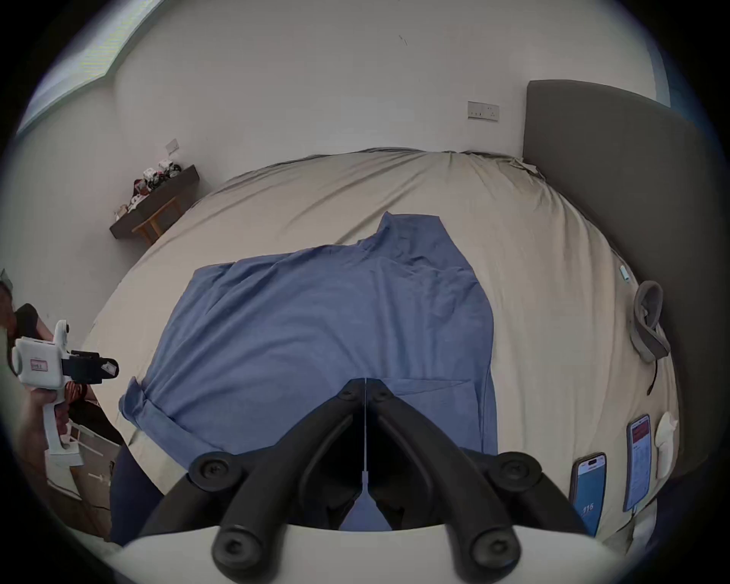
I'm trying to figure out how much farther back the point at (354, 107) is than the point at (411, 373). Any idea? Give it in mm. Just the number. 624
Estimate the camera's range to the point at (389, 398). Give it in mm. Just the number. 86
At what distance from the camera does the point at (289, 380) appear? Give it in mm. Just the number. 266
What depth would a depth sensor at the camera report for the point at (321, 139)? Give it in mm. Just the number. 1040
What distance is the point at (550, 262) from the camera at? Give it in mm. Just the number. 344
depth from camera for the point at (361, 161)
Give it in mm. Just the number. 910
